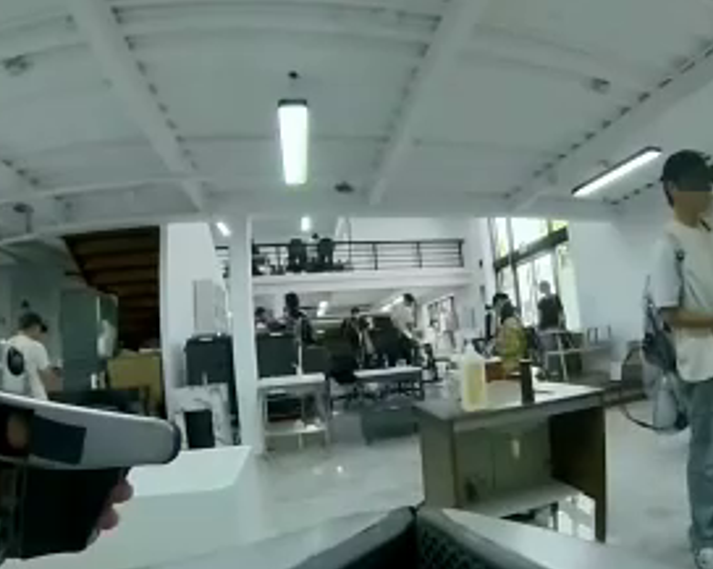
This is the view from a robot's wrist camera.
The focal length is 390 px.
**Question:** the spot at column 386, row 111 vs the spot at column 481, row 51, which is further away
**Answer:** spot at column 386, row 111

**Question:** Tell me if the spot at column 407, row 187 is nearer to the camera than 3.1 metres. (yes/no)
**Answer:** No.

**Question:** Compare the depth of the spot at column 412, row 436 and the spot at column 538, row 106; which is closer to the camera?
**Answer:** spot at column 538, row 106

